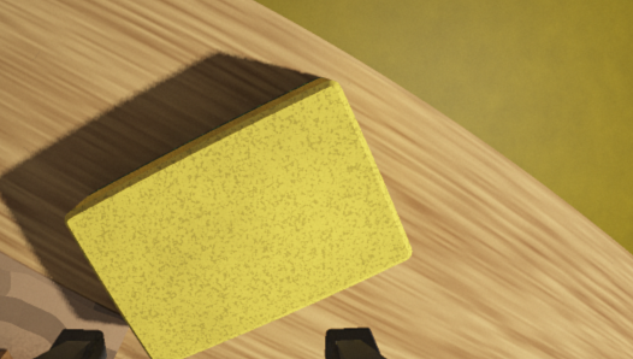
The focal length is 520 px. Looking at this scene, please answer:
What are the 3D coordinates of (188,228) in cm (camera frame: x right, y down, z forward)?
(-4.5, 1.7, 18.0)

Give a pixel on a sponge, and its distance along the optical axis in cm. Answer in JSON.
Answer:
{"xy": [242, 224], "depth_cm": 18.1}

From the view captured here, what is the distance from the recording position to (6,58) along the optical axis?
18.8 cm

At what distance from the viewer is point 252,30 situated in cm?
19.8

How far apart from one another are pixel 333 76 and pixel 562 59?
0.978m

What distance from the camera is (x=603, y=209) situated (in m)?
1.100

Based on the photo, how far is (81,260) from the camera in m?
0.212

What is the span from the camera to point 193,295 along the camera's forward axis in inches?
7.32

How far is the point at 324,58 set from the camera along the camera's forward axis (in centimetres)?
20.3

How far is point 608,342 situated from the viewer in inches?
9.95

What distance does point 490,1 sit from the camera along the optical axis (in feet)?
3.174

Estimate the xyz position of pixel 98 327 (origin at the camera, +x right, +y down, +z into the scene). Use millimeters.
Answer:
(-99, 67, 218)
